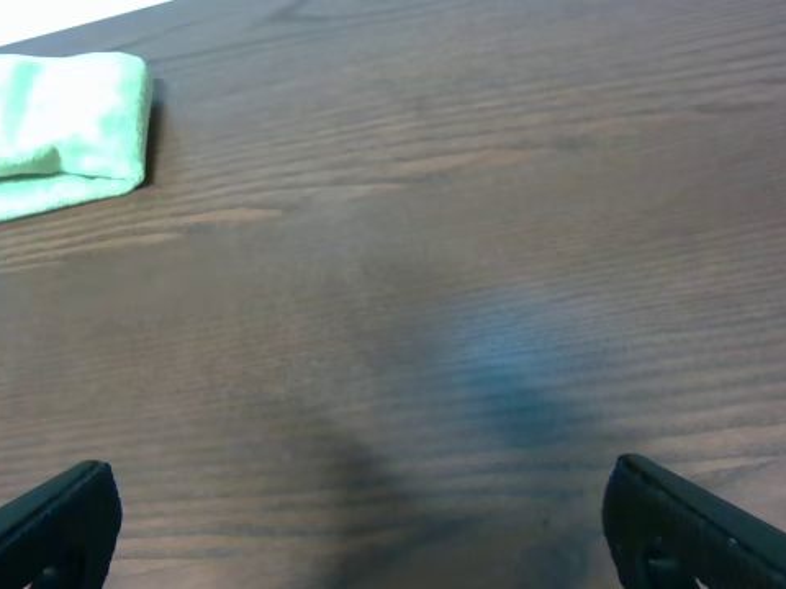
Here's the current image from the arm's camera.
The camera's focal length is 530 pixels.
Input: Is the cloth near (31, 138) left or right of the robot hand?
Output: left
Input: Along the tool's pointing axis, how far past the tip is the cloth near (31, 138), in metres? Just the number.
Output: 0.28
